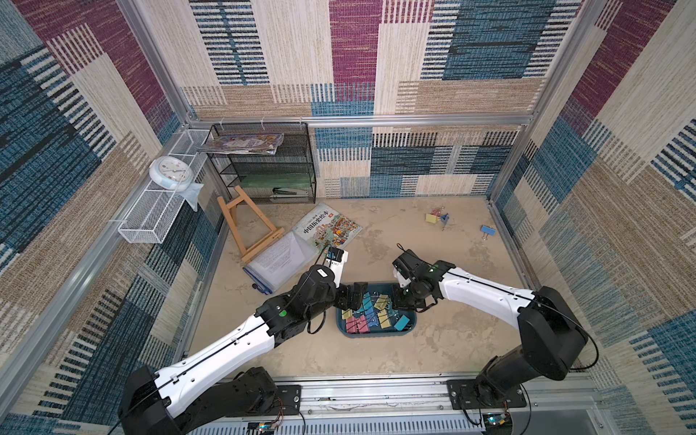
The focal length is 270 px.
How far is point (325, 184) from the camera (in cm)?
120.4
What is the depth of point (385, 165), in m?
1.137
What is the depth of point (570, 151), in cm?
82.2
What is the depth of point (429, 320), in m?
0.888
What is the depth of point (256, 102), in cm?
90.8
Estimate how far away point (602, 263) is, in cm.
72.7
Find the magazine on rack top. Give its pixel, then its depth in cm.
(267, 144), 88.4 cm
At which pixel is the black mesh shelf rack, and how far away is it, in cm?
(286, 175), 110.3 cm
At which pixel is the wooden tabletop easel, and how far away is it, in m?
(247, 256), 0.992 m
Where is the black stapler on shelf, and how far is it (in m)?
(277, 190), 1.124 m
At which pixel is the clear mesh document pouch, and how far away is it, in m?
(276, 268), 1.005 m
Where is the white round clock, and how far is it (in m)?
(178, 174), 0.772 m
